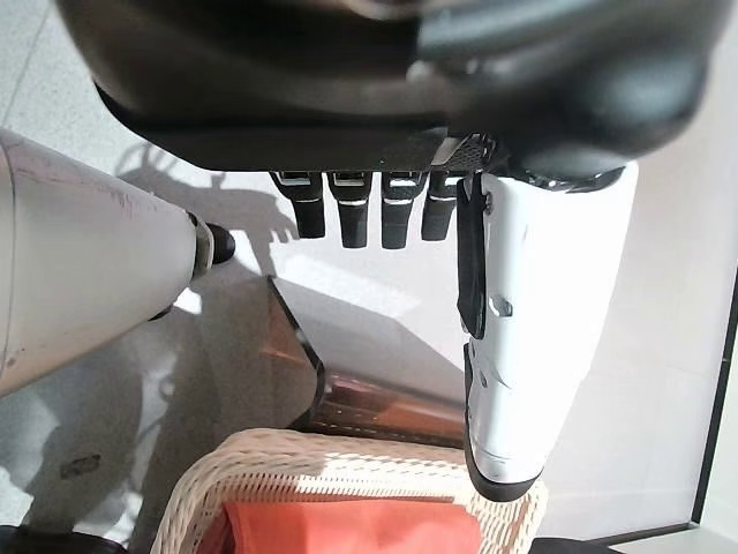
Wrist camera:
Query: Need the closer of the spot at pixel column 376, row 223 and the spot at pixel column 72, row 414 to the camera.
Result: spot at pixel column 72, row 414
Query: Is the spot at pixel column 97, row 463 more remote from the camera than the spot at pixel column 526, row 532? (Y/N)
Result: Y.
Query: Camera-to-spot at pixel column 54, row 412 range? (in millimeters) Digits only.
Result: 511
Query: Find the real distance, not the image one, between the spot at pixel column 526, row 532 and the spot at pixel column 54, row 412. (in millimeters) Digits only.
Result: 611
